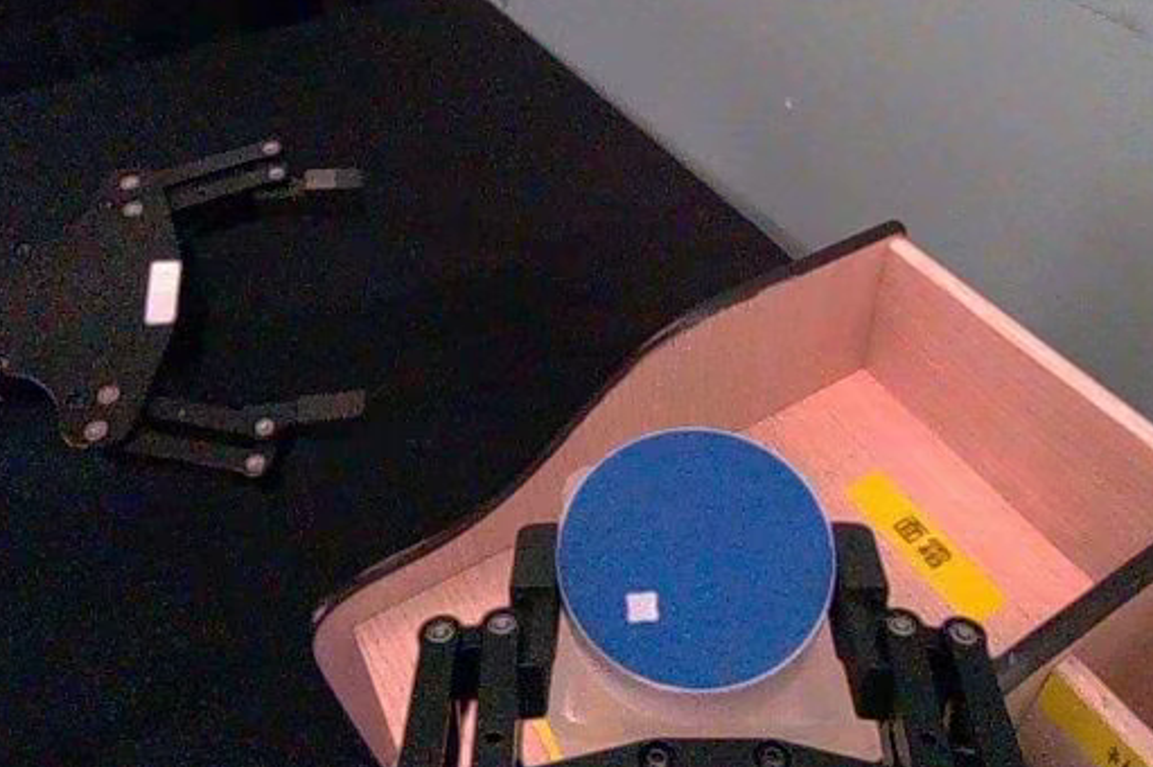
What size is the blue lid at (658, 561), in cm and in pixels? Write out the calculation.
Actual size ~ 4.6 cm
Edges: (556, 561), (835, 561)
Apparent size = 835 - 556 = 279 px
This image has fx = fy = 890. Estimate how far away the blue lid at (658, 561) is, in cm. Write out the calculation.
Depth = focal length * actual size / apparent size = 890 * 4.6 / 279 = 14.7 cm
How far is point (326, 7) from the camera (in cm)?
82.9
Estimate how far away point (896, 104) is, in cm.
36.9
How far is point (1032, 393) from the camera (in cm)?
22.8
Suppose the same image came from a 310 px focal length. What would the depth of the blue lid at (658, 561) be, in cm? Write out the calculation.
Depth = focal length * actual size / apparent size = 310 * 4.6 / 279 = 5.1 cm
